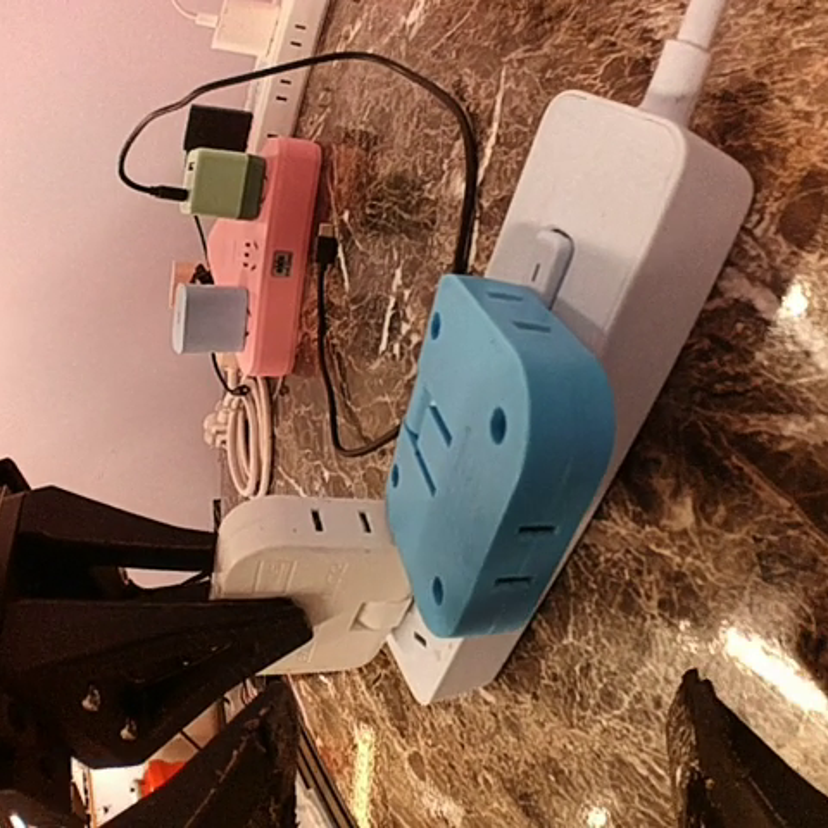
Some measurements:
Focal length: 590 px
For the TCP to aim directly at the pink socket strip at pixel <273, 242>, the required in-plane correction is 5 in left and 2 in up.
